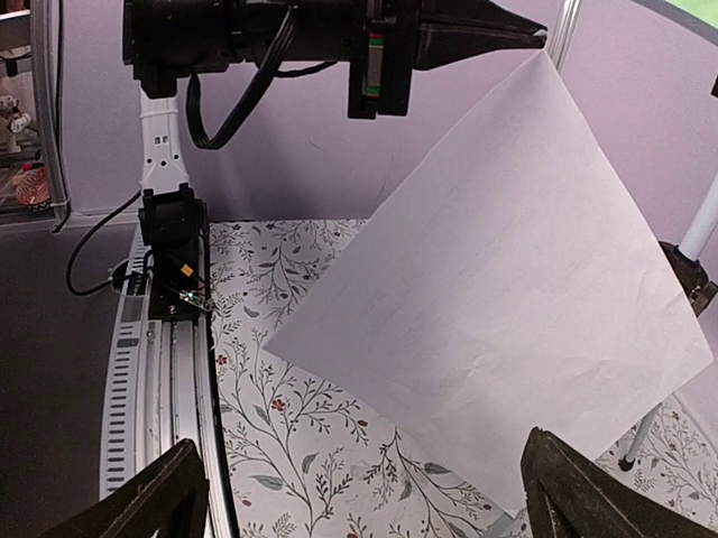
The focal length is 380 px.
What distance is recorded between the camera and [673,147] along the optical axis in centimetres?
68.2

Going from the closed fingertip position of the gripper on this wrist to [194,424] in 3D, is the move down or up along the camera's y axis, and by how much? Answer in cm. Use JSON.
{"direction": "down", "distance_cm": 11.5}

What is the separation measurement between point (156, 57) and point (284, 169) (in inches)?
23.30

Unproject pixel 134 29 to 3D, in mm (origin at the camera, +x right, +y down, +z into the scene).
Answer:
(-105, -109, 131)

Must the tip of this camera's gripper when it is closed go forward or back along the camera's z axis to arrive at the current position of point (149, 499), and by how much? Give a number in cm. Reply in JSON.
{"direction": "back", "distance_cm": 2.8}

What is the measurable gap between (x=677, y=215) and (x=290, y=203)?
0.987 metres

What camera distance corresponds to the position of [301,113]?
0.666m

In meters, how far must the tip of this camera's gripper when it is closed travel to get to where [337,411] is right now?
0.338

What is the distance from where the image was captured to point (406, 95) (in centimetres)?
15.7

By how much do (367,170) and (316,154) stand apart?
0.118m

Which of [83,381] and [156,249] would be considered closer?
[83,381]

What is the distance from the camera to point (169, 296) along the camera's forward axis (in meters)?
0.484

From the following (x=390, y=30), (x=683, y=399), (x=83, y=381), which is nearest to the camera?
(x=390, y=30)

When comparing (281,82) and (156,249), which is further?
(281,82)

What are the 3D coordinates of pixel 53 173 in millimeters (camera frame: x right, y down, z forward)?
(-564, -172, 529)

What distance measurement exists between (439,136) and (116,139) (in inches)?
25.65

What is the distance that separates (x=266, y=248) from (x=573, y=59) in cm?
78.2

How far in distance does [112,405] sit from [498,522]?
43.7 cm

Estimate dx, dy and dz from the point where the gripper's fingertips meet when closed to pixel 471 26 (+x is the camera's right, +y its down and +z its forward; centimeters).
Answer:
(4.8, -16.0, 4.9)

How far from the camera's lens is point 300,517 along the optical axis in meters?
0.304

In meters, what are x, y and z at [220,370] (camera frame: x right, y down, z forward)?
(-0.166, 0.123, 0.422)

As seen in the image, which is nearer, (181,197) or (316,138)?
(181,197)

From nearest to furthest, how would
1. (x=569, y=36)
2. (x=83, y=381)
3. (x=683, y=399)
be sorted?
(x=83, y=381)
(x=683, y=399)
(x=569, y=36)

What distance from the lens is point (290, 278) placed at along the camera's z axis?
22.87 inches

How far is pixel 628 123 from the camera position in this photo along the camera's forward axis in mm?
644

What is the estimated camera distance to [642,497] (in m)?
0.053

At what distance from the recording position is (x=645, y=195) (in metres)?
0.751
